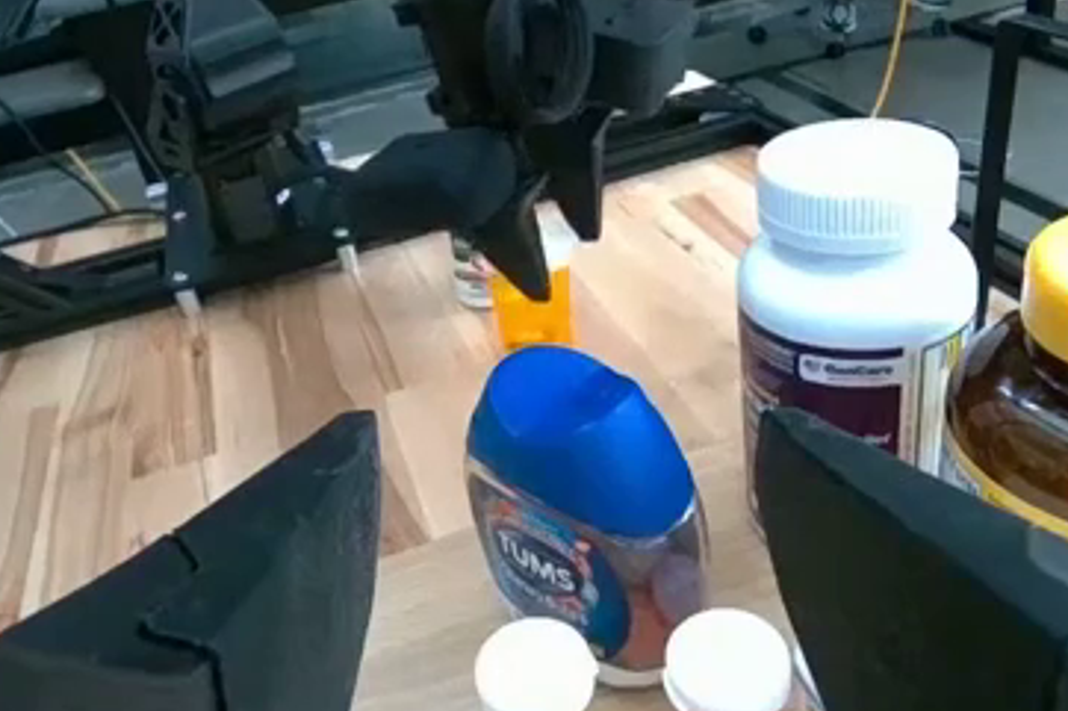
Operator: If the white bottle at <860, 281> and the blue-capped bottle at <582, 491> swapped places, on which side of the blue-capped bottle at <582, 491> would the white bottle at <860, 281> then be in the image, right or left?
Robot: Left.
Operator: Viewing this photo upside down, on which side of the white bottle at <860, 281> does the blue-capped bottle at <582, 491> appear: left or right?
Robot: Right.
